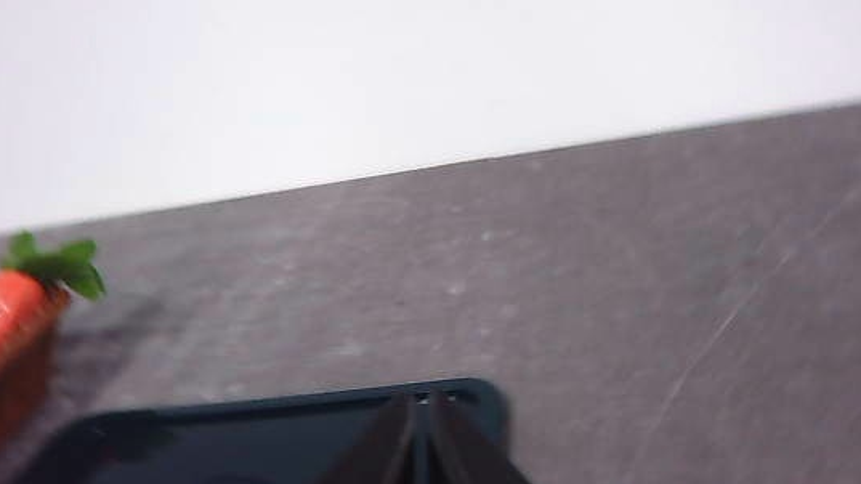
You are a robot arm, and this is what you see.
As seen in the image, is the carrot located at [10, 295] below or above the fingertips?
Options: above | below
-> above
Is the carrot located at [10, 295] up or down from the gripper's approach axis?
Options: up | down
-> down
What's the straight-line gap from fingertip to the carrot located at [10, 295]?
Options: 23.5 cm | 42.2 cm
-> 42.2 cm
